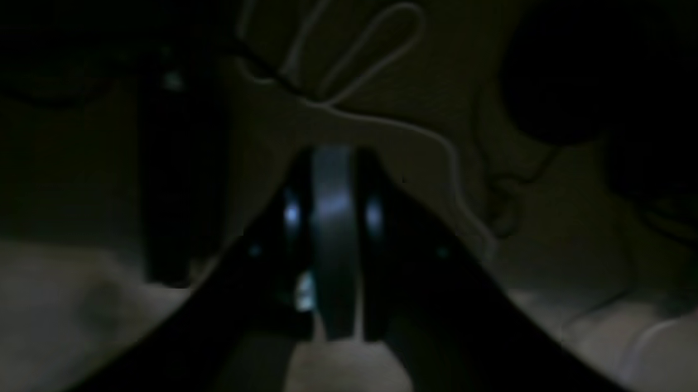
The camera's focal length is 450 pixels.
Depth estimate for pixel (491, 31), please.
(A) 25.3 centimetres (B) 6.5 centimetres (C) 12.9 centimetres

A

Estimate the distance from the camera to pixel (392, 16).
(A) 24.9 centimetres (B) 16.2 centimetres

A

please estimate depth for pixel (517, 1)
(A) 7.0 centimetres (B) 24.8 centimetres (C) 16.3 centimetres (D) 10.6 centimetres

B

Give me the depth of pixel (473, 33).
(A) 25.4 centimetres (B) 54.7 centimetres

A

